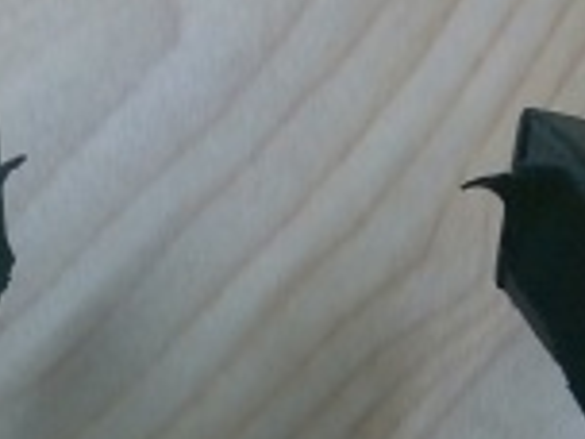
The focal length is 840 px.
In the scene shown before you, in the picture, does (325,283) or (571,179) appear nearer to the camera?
(571,179)

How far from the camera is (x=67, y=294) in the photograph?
127mm

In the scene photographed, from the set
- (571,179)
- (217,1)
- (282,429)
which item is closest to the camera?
(571,179)

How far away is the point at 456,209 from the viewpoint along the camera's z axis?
5.56 inches

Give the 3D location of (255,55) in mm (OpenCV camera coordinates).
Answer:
(-7, -29, 146)

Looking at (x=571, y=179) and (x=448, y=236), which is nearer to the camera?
(x=571, y=179)

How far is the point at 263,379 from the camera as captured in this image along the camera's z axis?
128mm

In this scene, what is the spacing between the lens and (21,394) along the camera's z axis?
12.2 cm

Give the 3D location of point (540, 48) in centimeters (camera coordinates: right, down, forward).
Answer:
(4.4, -3.1, 15.4)

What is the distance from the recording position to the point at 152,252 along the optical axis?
0.132m

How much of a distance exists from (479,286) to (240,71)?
53mm

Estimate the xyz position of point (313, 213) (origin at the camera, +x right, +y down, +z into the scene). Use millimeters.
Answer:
(3, -1, 138)

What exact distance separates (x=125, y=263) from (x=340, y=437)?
42 millimetres

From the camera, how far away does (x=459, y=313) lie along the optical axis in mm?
135

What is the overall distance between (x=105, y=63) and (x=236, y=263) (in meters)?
0.042

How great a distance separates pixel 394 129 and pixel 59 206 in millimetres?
58

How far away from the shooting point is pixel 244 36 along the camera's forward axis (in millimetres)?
147

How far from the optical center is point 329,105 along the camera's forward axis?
145mm

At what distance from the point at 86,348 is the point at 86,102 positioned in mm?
42

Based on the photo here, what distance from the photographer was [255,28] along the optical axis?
5.84 inches

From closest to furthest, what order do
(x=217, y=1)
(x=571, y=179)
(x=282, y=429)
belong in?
(x=571, y=179) → (x=282, y=429) → (x=217, y=1)

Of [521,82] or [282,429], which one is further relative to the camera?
[521,82]
